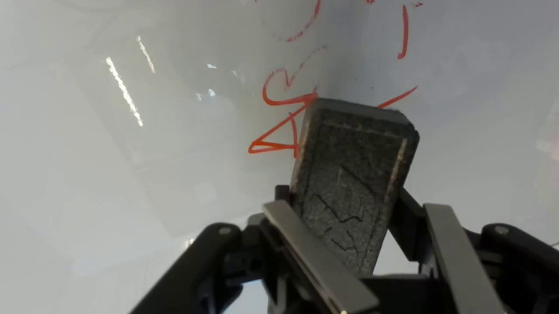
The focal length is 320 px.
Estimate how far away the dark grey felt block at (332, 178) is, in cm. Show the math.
Physical span ≈ 4.7 cm
Edges: (294, 167), (396, 199)
Span in the image = √((396 − 294)² + (199 − 167)²) = 107 px
Depth = focal length × physical span / span in the image = 320 × 4.7 / 107 = 14.1 cm
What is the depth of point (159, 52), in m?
0.202
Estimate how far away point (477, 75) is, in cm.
24.6
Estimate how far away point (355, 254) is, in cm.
15.1
